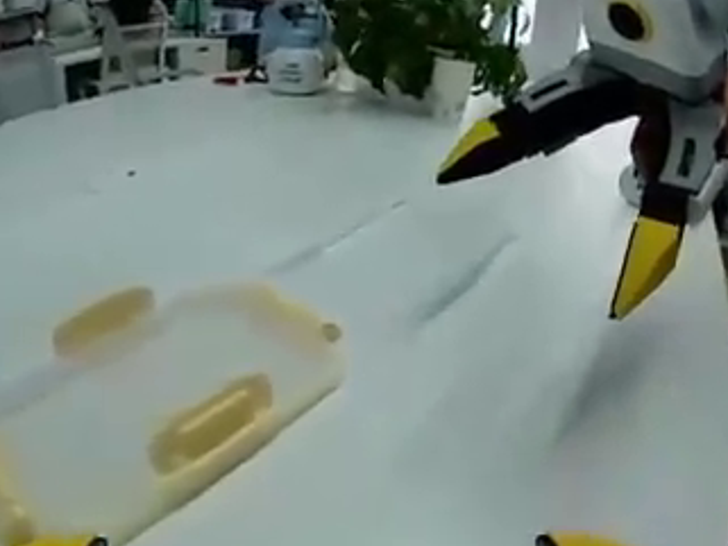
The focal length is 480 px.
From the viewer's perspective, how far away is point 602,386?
25.7 centimetres

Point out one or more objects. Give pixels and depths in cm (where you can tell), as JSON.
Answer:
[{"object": "clear plastic food container", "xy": [157, 411]}, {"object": "potted plant", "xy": [404, 23], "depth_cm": 73.7}, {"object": "white table", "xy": [373, 517], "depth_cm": 17.6}]

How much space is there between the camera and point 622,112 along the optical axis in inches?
10.01

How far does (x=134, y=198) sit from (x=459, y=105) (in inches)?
23.07

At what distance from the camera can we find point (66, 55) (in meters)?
2.360

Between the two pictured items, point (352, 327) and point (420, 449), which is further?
point (352, 327)

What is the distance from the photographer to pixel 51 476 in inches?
6.52

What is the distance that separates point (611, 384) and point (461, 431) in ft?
0.365

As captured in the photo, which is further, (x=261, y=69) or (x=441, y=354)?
(x=261, y=69)

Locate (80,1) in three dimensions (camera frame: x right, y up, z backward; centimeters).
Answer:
(-263.2, 269.0, -346.4)

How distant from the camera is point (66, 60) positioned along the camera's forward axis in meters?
2.360

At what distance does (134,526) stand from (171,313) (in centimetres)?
14.4

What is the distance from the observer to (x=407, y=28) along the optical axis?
740mm

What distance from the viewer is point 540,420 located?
9.09 inches

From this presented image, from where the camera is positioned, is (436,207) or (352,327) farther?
(436,207)

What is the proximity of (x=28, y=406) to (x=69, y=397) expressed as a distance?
0.080ft

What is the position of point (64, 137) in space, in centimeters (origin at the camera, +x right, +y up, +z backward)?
(-46.7, 22.7, -63.3)

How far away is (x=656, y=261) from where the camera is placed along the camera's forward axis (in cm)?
18.6
